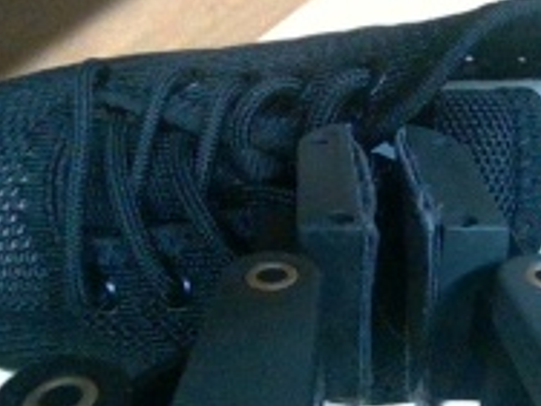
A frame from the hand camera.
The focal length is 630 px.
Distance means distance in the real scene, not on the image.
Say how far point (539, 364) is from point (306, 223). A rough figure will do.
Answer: Roughly 33 mm in a straight line.
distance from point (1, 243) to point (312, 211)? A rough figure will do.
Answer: Roughly 81 mm.
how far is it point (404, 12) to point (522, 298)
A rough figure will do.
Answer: Approximately 182 mm.
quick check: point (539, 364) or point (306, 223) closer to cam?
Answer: Pretty sure it's point (539, 364).
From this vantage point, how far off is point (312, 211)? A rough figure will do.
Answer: Around 84 mm.
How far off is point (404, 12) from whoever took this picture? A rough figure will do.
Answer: That's 230 mm.
